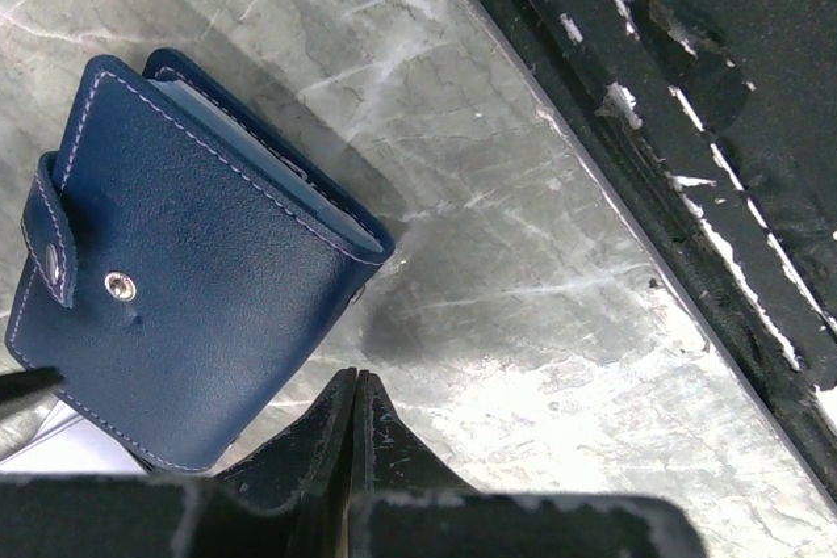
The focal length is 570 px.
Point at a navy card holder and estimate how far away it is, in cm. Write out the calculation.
Pixel: (208, 252)
Endpoints: (41, 159), (295, 371)
Size in the image = √((295 − 41)² + (371 − 159)²) = 331 px
True size ≈ 8.2 cm
Depth = focal length × true size / size in the image = 570 × 8.2 / 331 = 14.1 cm
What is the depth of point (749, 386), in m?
0.132
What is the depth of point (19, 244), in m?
0.180
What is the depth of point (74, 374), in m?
0.167
